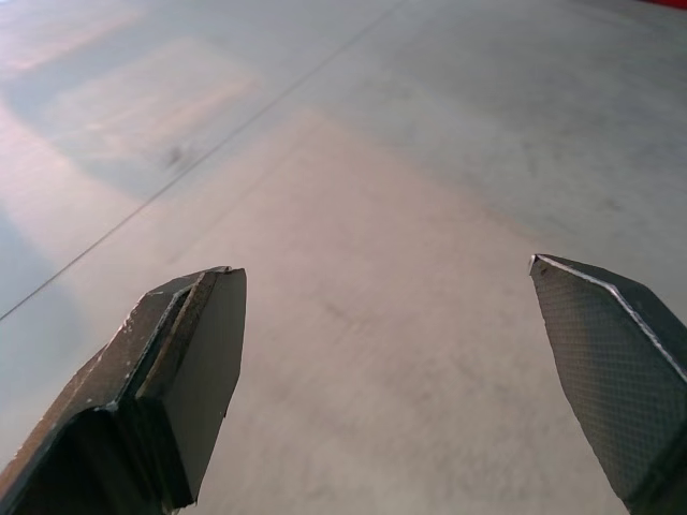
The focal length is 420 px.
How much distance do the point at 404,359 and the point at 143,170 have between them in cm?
18.8

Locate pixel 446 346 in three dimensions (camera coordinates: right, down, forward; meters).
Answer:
(0.044, 0.039, 0.183)

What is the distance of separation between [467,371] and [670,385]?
0.389 ft

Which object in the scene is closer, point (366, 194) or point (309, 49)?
point (366, 194)

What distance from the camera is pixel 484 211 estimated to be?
0.738 feet

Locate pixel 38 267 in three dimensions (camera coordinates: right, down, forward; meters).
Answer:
(-0.155, 0.006, 0.211)

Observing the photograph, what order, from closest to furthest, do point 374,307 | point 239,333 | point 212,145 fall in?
point 239,333
point 374,307
point 212,145

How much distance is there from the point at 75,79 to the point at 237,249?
213mm

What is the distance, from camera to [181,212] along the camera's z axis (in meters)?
0.230

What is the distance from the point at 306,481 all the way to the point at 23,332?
14.7cm

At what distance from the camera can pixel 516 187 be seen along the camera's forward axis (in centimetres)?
23.5

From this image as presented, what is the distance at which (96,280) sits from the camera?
20.6cm

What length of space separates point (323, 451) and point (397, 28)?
1.043 ft

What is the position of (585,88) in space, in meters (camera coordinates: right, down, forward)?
(0.166, -0.116, 0.287)

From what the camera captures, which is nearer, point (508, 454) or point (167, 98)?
point (508, 454)

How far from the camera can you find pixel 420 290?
19.9cm

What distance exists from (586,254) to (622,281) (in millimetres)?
147

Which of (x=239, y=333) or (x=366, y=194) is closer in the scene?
(x=239, y=333)

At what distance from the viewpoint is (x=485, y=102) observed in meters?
0.280

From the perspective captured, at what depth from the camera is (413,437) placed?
0.162 metres

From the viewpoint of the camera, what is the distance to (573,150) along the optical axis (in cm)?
25.1

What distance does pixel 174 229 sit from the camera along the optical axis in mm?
224

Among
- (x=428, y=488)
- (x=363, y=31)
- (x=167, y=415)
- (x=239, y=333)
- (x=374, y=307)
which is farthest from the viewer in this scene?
(x=363, y=31)
